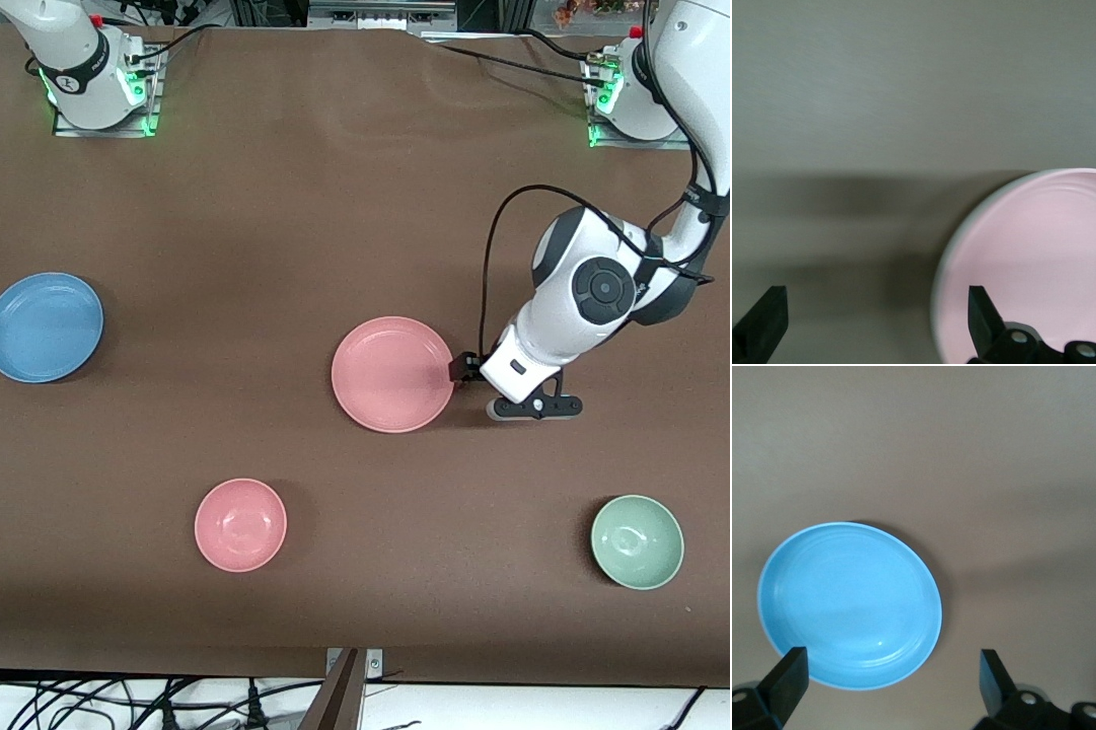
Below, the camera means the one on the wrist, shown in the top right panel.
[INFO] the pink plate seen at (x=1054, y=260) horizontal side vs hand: right
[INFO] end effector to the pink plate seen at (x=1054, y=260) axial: 81mm
